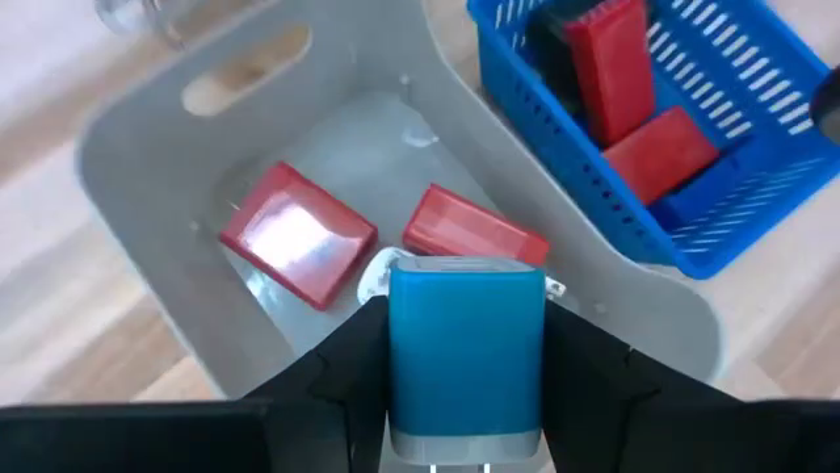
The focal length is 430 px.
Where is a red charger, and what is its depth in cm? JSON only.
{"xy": [295, 231], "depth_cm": 18.9}
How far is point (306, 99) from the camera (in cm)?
19.8
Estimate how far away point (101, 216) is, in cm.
13.7
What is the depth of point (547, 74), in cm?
22.6
